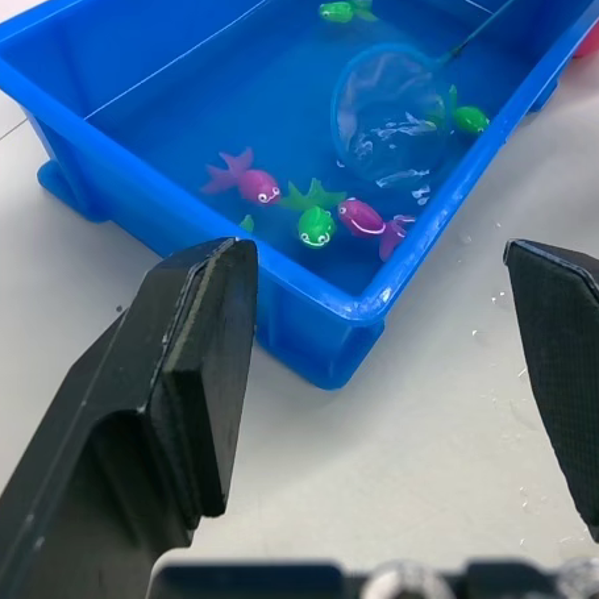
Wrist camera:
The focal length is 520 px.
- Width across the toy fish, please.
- Around 0.6 in, I'd say.
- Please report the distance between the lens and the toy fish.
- That's 9.6 in.
